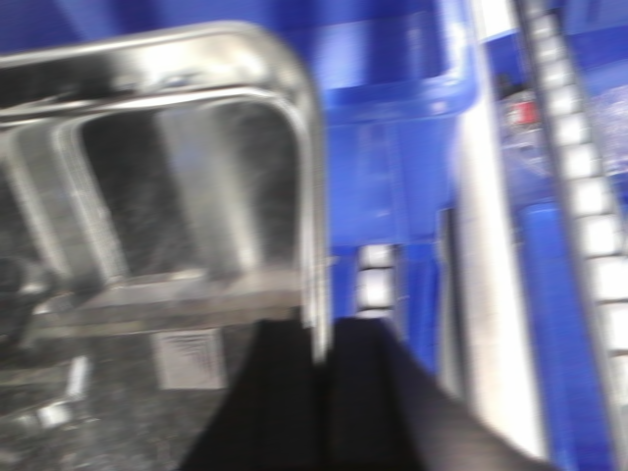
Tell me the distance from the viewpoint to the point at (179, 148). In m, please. Approximately 0.162 m.
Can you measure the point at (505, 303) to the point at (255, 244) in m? It comes to 0.242 m.
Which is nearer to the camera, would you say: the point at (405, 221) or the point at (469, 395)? The point at (469, 395), I think.
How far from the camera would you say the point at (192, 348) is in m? 0.176 m or so.
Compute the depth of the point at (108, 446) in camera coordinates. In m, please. About 0.178 m from the camera.
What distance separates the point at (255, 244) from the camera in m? 0.159 m or so.
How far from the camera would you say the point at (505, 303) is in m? Estimated at 0.340 m.
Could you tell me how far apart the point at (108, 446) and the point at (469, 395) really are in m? Close to 0.219 m.
